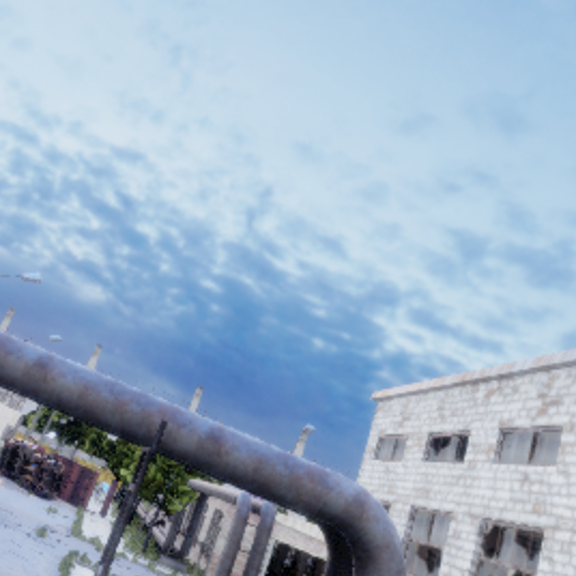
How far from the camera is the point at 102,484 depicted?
74440mm

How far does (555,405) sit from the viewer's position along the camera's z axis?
19891 mm

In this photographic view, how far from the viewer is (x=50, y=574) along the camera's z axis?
83.2 ft

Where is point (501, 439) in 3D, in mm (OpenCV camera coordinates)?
(5814, 4200, 21862)

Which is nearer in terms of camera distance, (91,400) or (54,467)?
(91,400)

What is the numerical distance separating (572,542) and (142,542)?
36.2m

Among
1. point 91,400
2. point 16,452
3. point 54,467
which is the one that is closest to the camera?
point 91,400

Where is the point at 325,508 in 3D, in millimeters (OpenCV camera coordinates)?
(331, 2499, 8483)

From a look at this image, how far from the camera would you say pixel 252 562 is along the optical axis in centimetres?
2831

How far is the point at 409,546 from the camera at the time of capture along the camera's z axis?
25026mm

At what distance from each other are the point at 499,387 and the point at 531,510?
4.40 m

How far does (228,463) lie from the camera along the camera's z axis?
827 cm

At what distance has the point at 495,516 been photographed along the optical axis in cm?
2058

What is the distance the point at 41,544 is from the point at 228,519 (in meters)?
17.8

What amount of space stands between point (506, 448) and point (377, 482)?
26.3 feet

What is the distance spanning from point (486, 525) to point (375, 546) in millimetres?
13769

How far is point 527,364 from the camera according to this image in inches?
840

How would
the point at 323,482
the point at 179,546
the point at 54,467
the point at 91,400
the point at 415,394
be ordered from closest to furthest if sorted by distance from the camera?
the point at 91,400 → the point at 323,482 → the point at 415,394 → the point at 179,546 → the point at 54,467

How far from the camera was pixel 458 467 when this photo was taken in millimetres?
23359

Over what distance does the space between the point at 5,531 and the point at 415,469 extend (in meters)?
17.7

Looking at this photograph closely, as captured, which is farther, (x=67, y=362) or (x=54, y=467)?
(x=54, y=467)

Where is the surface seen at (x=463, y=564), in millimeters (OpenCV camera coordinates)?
(4508, 7478, 21197)

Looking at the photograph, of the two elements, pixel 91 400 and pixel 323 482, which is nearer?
pixel 91 400
